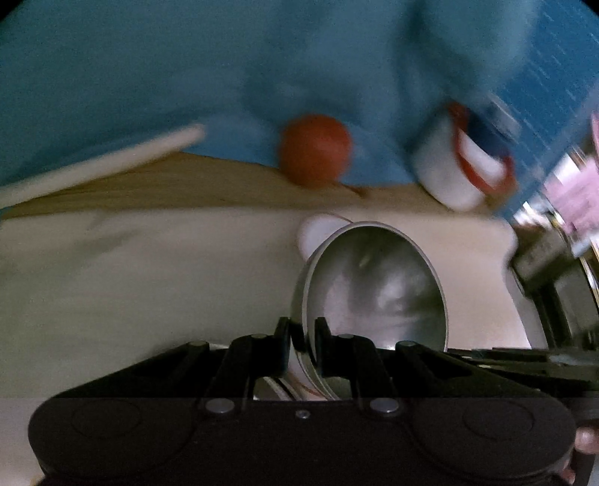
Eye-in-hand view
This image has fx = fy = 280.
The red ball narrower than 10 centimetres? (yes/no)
Yes.
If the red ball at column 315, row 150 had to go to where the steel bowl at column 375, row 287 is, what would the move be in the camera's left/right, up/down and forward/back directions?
4.2 centimetres to the right, 11.8 centimetres down, 4.5 centimetres back.
